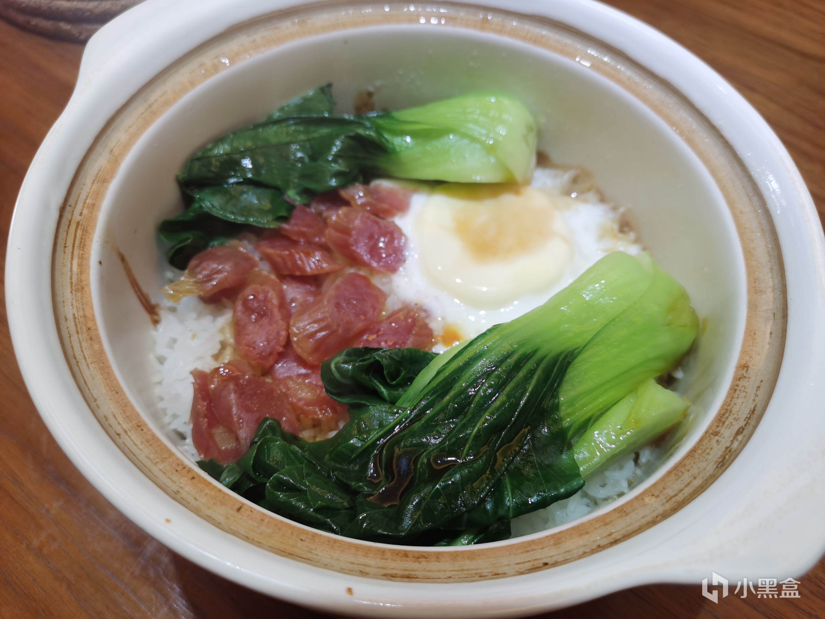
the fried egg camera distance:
21.2 centimetres
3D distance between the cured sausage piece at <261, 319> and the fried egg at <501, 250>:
7.9 centimetres
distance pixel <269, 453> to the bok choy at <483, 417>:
5.5 centimetres
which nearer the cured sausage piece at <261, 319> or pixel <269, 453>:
Pixel <269, 453>
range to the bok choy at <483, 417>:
16.1 centimetres
